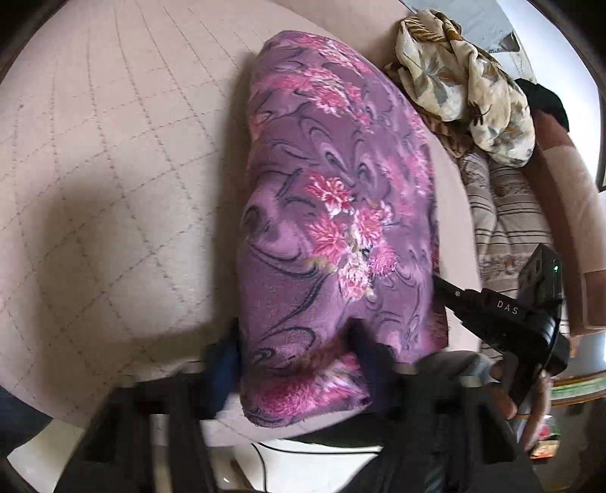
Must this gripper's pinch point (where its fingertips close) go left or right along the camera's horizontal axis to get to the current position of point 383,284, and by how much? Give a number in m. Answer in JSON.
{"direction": "right", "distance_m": 0.060}

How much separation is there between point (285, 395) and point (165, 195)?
0.409 ft

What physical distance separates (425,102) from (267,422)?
613 mm

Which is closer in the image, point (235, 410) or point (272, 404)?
point (272, 404)

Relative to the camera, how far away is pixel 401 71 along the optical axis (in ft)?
1.26

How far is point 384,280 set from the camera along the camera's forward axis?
158mm

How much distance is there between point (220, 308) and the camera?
0.403ft

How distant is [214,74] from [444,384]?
0.26 meters

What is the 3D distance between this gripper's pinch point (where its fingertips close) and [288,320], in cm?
2.5

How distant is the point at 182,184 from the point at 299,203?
0.07 metres

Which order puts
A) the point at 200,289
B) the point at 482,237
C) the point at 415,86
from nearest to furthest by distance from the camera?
the point at 200,289
the point at 415,86
the point at 482,237

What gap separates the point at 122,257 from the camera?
96 mm

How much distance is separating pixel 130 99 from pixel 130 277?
0.434 ft

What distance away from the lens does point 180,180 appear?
12.2 cm

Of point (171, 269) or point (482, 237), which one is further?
point (482, 237)

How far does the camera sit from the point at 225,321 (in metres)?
0.12

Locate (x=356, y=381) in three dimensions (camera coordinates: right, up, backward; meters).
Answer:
(0.032, -0.067, -0.115)

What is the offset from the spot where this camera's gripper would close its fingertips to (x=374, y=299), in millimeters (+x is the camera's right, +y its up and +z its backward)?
(51, 9, -17)

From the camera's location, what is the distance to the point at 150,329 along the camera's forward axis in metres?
0.10

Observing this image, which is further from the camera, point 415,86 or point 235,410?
point 415,86

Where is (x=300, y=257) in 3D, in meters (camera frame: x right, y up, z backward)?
(0.001, 0.001, -0.111)

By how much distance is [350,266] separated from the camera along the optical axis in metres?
0.13

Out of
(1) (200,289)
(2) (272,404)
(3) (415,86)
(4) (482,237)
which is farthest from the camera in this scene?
(4) (482,237)

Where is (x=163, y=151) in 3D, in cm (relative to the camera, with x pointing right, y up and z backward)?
(-8.5, 6.8, -11.8)

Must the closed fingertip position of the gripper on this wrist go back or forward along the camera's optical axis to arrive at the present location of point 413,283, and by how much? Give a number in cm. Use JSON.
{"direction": "forward", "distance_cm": 5.2}

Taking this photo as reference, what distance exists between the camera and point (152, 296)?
0.10 metres

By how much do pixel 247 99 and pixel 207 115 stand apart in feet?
0.15
